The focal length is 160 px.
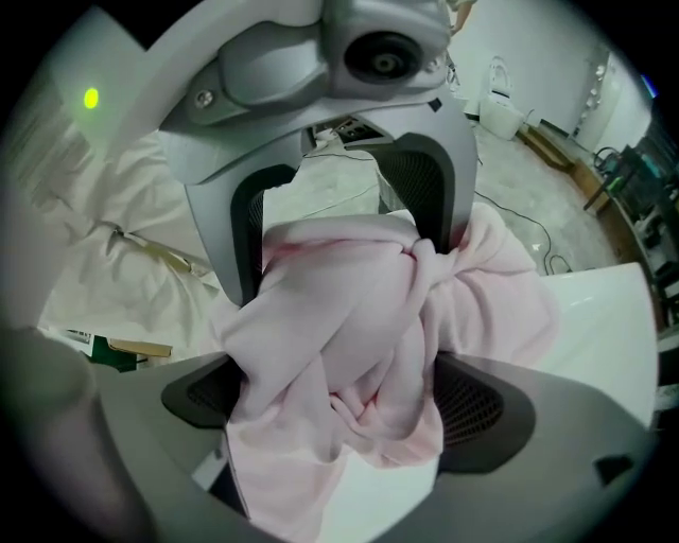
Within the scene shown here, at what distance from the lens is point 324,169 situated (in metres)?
1.152
